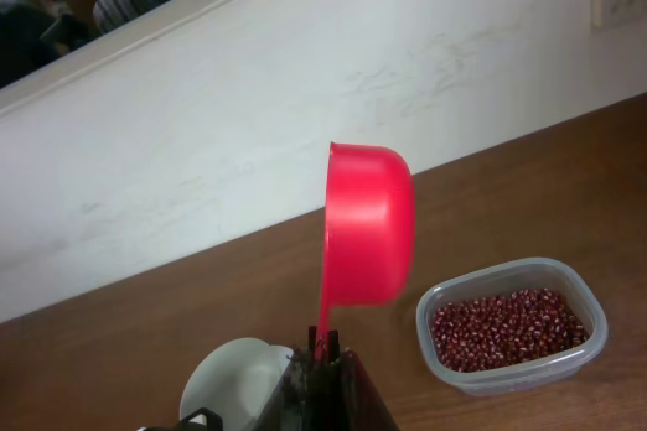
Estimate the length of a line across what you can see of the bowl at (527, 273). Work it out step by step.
Actual span ≈ 16.1 cm
Opposite edges: (423, 351), (597, 303)
Span in the image = sqrt((597 - 423)^2 + (351 - 303)^2) = 180 px
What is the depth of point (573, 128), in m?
0.647
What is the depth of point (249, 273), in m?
0.694
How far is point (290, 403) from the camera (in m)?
0.066
